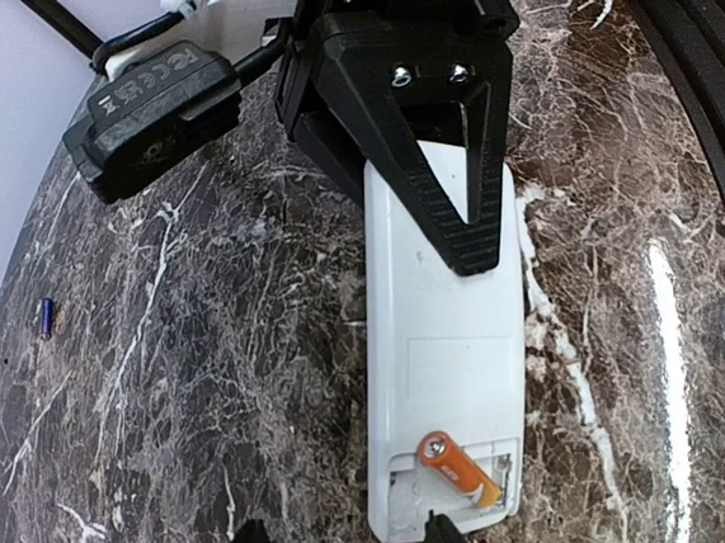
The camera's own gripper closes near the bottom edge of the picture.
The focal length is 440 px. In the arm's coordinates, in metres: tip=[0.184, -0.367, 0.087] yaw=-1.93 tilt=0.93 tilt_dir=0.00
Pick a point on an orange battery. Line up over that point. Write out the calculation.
Orange battery: at (439, 451)
Spot straight below the gripper: (397, 524)
Error right in the picture ≈ 0.015 m
Error up in the picture ≈ 0.022 m
Picture right, in the arm's axes = (cos(yaw), sin(yaw)) = (cos(-1.93), sin(-1.93)) = (-0.352, -0.936)
Picture up, in the arm's axes = (-sin(yaw), cos(yaw)) = (0.936, -0.352)
Move = error right · picture right + error up · picture up = 0.015 · (-0.352, -0.936) + 0.022 · (0.936, -0.352) = (0.015, -0.022) m
Target = tip + move = (0.184, -0.367) + (0.015, -0.022) = (0.199, -0.389) m
Distance to move = √(0.015² + (-0.022)²) = 0.027 m
Already lined up (within 0.02 m)? 0.027 ≥ 0.02, so no
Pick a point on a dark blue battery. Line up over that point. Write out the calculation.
Dark blue battery: at (47, 305)
Spot straight below the gripper: (397, 524)
Error right in the picture ≈ -0.339 m
Error up in the picture ≈ 0.160 m
Picture right, in the arm's axes = (cos(yaw), sin(yaw)) = (cos(-1.93), sin(-1.93)) = (-0.352, -0.936)
Picture up, in the arm's axes = (-sin(yaw), cos(yaw)) = (0.936, -0.352)
Move = error right · picture right + error up · picture up = -0.339 · (-0.352, -0.936) + 0.160 · (0.936, -0.352) = (0.269, 0.261) m
Target = tip + move = (0.184, -0.367) + (0.269, 0.261) = (0.453, -0.106) m
Distance to move = √(0.269² + 0.261²) = 0.375 m
Already lined up (within 0.02 m)? 0.375 ≥ 0.02, so no
